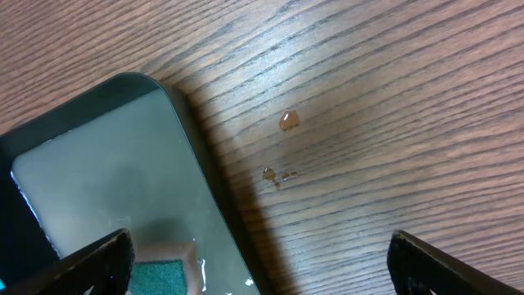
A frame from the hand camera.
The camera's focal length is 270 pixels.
From the wrist cam's point of view, where is the green sponge @ [157, 275] relative to the gripper's aim, horizontally and vertically in m? Answer in a sentence.
Answer:
You'd go 0.075 metres to the left and 0.095 metres down.
Along the gripper's pointing direction, how far is the fingertip plane from the green sponge @ [157, 275] in m? Tell me briefly.
Answer:
0.064 metres.
